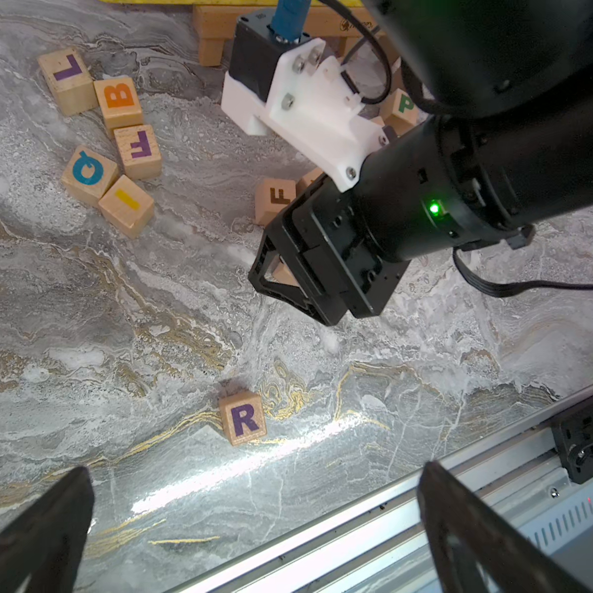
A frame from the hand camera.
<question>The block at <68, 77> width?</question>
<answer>Maybe 1.2 in.</answer>
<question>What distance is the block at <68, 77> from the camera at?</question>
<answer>Roughly 9.9 in from the viewpoint.</answer>
